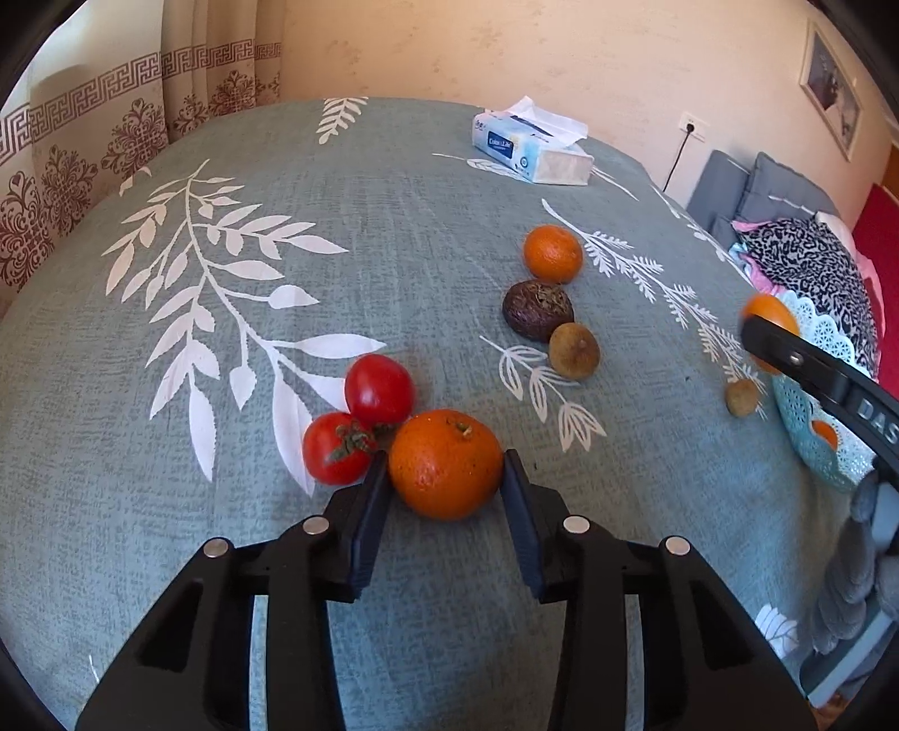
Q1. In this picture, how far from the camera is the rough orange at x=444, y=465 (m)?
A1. 0.100 meters

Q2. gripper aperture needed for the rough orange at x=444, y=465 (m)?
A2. 0.035 meters

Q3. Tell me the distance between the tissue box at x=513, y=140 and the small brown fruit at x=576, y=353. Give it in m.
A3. 0.281 meters

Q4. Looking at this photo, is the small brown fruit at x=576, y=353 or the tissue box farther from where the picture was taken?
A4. the tissue box

